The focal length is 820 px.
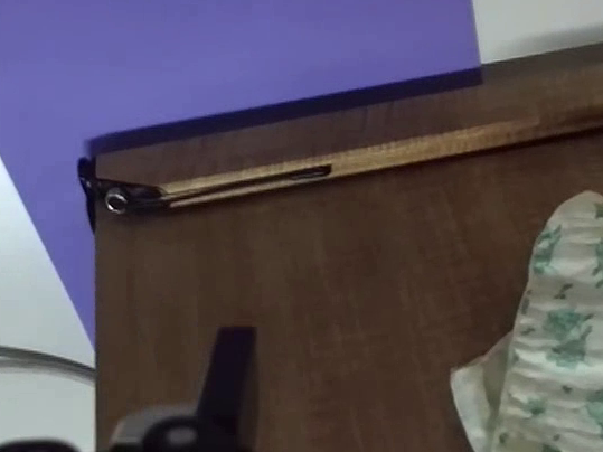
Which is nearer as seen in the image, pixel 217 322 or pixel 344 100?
pixel 217 322

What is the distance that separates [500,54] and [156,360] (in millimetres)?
244

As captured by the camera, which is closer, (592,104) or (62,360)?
(592,104)

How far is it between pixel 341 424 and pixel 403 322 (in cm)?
5.6

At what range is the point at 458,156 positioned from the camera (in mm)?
427

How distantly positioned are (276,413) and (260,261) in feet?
0.27

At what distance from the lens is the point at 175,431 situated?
0.11 meters

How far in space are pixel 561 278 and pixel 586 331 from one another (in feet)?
0.09

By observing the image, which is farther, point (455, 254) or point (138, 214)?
point (138, 214)

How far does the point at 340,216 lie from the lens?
410mm

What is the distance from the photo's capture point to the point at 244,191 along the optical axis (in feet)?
1.38

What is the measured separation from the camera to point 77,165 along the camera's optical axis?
0.45 metres

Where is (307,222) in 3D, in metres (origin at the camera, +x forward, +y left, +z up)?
(0.411, -0.003, 0.002)

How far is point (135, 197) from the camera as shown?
1.372 feet

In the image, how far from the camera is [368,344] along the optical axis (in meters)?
0.36

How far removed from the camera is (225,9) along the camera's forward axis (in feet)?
1.38

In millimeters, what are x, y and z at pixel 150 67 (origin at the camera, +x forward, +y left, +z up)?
(432, 78, 82)

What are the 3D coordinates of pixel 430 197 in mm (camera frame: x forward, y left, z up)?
(411, -65, 14)

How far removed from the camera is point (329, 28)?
0.43 meters

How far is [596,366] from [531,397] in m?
0.03

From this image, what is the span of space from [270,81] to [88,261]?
0.15 meters

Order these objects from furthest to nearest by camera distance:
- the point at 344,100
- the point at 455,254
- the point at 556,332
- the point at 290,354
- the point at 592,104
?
the point at 344,100 > the point at 592,104 > the point at 455,254 > the point at 290,354 > the point at 556,332

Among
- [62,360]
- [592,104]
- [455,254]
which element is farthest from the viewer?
[62,360]
